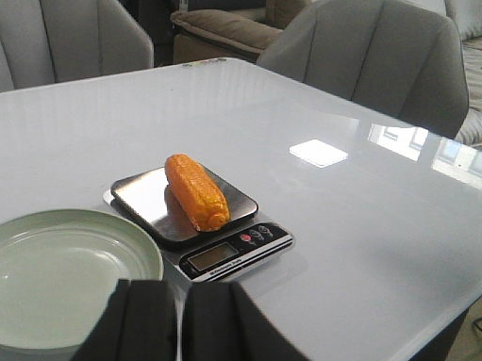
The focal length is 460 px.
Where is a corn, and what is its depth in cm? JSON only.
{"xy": [200, 196], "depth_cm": 48.4}
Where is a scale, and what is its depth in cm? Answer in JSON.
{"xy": [227, 253], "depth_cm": 49.0}
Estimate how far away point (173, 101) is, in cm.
91.6
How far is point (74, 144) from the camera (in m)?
0.73
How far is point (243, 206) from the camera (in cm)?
54.3
